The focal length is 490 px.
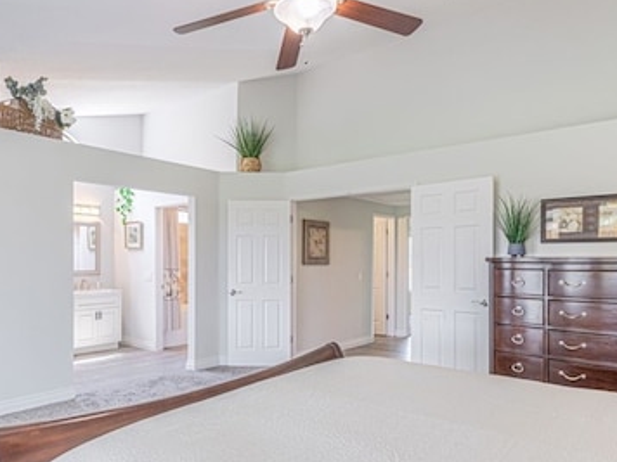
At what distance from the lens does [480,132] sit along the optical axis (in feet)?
15.3

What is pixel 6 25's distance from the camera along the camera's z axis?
296cm

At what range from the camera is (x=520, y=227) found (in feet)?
13.5

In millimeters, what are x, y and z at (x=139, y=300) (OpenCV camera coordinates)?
(-2362, 968, 6522)

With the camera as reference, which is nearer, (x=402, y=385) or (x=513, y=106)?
(x=402, y=385)

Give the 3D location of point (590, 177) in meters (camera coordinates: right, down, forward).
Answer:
(2.03, -0.38, 3.94)

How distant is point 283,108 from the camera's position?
5845mm

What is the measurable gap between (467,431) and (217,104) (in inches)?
206

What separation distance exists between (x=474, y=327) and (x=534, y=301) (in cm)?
83

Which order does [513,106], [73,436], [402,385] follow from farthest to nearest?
[513,106]
[402,385]
[73,436]

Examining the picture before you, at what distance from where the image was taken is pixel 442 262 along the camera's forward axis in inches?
176

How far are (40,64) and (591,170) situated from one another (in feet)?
14.2

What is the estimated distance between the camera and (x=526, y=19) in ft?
14.7

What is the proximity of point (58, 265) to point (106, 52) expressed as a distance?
179 centimetres

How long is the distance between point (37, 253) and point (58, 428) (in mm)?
3070

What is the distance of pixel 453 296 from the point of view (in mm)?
4385

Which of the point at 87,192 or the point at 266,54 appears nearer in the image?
the point at 266,54

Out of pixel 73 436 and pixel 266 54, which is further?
pixel 266 54

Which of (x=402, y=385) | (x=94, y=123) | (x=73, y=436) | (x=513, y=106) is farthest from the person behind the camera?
(x=94, y=123)

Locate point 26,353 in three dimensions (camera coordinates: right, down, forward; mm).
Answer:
(-2319, 1012, 3721)

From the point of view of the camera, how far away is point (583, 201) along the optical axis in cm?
394

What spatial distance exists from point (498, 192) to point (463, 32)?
157cm

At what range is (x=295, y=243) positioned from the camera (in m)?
5.79
